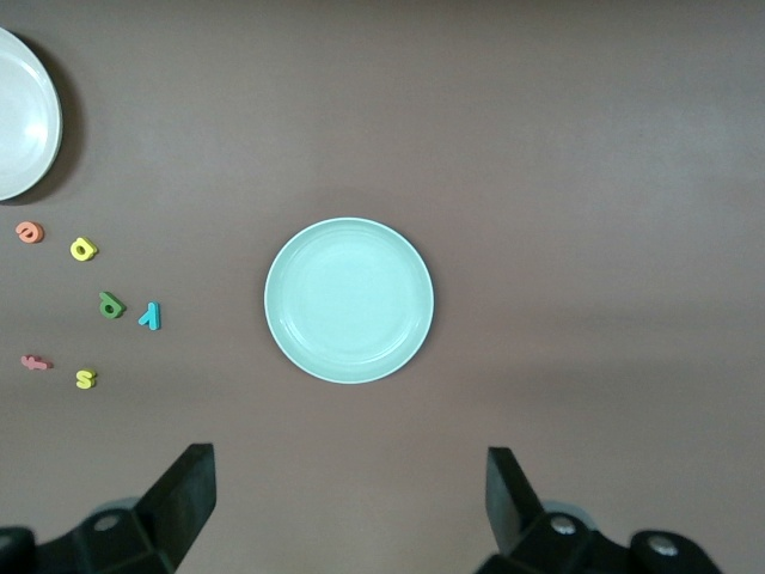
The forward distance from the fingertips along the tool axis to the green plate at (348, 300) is 40 cm.
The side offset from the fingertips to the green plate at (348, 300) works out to 3 cm left.
